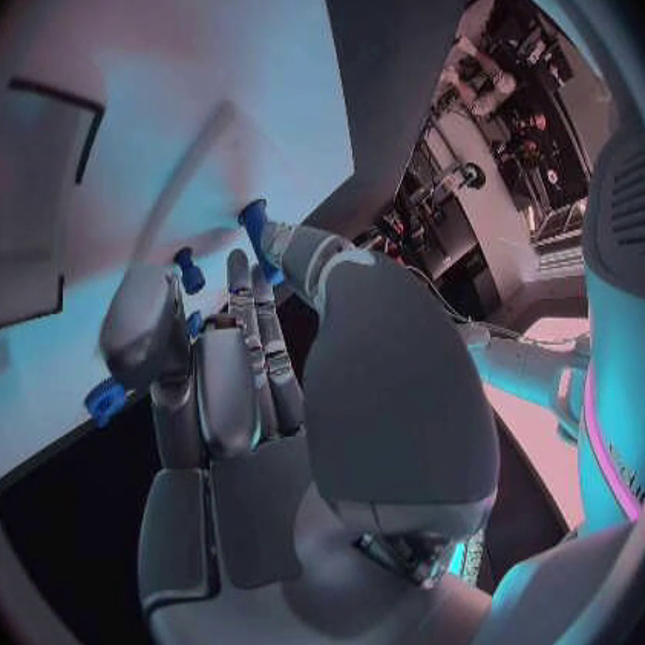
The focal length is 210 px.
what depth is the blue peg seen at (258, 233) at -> Around 0.114 m.
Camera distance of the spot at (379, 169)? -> Around 0.238 m.
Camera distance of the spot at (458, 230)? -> Around 1.239 m.
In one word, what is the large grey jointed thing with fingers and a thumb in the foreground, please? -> Hand
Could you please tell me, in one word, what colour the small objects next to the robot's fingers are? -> Blue
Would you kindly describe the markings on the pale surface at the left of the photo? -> It has black angular corner marks around a greyish rectangular area.
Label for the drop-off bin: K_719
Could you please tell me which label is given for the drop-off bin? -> It is K_719.
